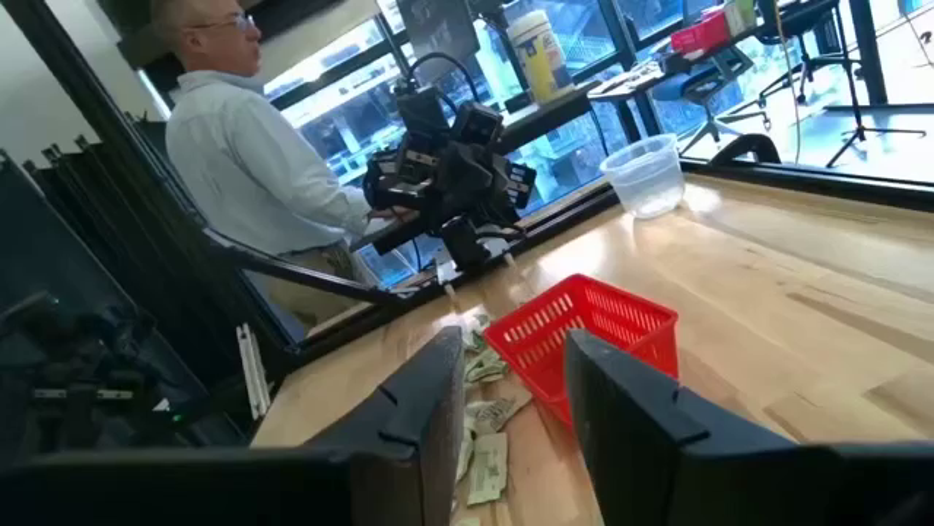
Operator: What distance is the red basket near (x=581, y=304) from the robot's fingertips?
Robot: Close to 0.366 meters.
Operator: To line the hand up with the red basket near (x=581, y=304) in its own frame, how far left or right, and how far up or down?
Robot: The gripper should go 0.093 meters right and 0.143 meters down.
